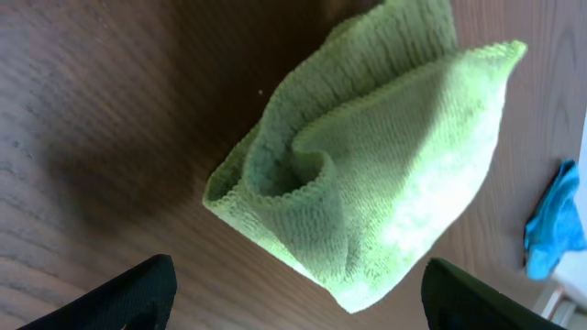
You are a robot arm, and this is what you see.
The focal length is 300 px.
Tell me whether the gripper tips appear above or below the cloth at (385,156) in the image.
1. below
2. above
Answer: 1
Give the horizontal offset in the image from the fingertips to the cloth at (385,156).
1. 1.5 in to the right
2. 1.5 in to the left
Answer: 1
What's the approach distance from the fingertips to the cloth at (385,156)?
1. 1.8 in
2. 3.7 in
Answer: 1
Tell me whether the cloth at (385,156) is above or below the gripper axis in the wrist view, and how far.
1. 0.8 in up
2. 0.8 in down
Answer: 1
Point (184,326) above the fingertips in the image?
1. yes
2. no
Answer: 2
